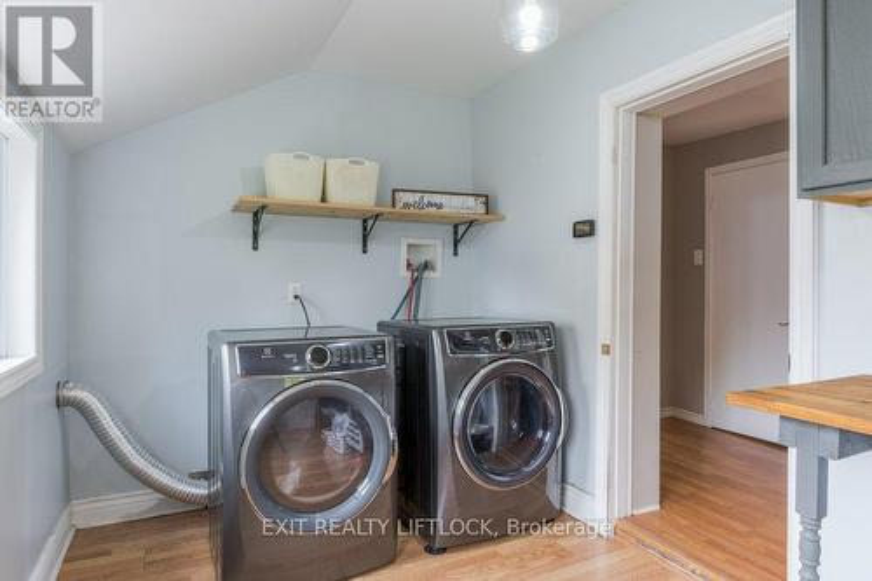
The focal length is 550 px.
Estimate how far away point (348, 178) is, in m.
2.730
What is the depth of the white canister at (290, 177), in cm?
264.6
